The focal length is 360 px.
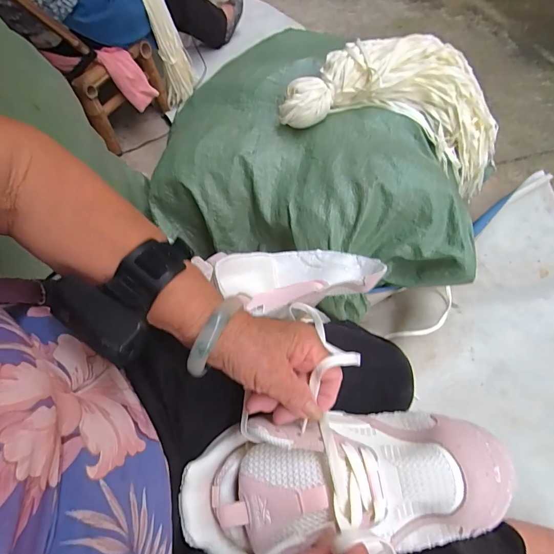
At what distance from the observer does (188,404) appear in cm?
31.6

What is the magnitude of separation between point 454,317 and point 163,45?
44.95 inches

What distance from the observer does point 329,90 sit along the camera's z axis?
0.721 meters

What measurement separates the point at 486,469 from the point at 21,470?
0.960ft

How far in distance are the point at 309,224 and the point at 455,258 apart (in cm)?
26.3

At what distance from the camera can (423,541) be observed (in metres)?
0.290

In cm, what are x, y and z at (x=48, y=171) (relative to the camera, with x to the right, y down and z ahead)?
(-16.2, -7.5, 25.7)

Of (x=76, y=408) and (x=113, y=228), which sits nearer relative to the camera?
(x=76, y=408)

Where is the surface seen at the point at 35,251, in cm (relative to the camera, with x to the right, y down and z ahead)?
(-17.9, -1.9, 27.0)

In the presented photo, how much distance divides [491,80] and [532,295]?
3.195 ft

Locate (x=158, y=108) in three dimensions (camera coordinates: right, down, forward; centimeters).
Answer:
(-41.5, -59.0, 127.4)

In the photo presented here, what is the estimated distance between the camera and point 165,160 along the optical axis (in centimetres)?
77.4

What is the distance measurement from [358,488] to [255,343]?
5.25 inches

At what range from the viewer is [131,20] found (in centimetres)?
102.2

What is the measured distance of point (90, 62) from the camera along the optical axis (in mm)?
987

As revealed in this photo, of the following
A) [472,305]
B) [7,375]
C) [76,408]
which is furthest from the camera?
[472,305]

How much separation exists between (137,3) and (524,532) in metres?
1.476

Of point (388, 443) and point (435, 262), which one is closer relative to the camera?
point (388, 443)

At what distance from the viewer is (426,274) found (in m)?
0.679

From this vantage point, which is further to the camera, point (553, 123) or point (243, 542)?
point (553, 123)

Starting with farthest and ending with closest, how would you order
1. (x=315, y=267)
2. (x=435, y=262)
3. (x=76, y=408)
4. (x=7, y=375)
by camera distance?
(x=435, y=262)
(x=315, y=267)
(x=76, y=408)
(x=7, y=375)

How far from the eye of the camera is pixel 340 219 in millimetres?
648

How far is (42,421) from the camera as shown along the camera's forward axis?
0.185 m
